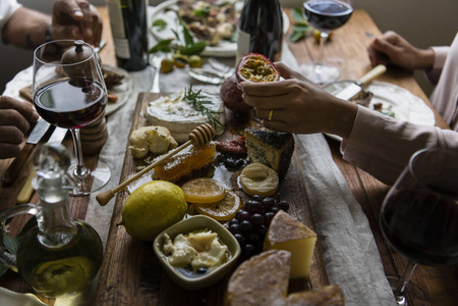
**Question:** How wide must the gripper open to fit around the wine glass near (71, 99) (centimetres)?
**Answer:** The wine glass near (71, 99): about 9.3 cm.

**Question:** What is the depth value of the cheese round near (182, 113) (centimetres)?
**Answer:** Close to 100.0 cm.

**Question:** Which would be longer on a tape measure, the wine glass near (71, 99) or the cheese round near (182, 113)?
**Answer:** I'd go with the wine glass.

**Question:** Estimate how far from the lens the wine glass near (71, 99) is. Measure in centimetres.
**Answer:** About 85.2 cm from the camera.

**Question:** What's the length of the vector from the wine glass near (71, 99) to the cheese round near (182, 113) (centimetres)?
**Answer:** approx 20.0 cm

